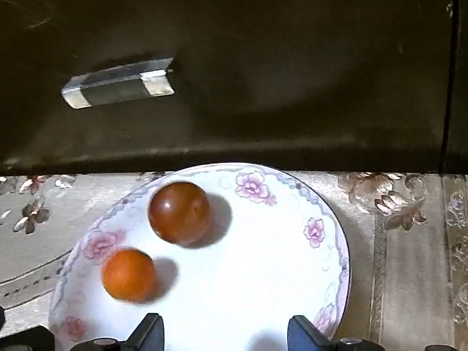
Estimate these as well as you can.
Moving the small orange at 129,270 over to the white floral plate at 274,258 requires a horizontal shift in the frame to the right.
For the white floral plate at 274,258 to get to the dark red tomato at 180,218, it must be dragged across the image to the left.
